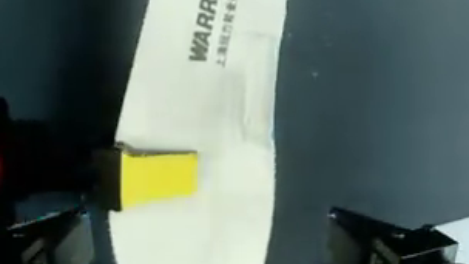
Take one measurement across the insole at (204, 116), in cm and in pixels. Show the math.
True size ≈ 7.1 cm
Edge pixels: (122, 109), (271, 122)
Size in pixels = √((271 − 122)² + (122 − 109)²) = 150 px
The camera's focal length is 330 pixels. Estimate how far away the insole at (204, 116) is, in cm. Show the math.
Distance = focal length × true size / size in pixels = 330 × 7.1 / 150 = 15.6 cm
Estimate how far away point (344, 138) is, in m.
0.337
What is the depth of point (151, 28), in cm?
15.1
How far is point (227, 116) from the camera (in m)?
0.157
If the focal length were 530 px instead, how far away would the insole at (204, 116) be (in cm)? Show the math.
Distance = focal length × true size / size in pixels = 530 × 7.1 / 150 = 25.1 cm
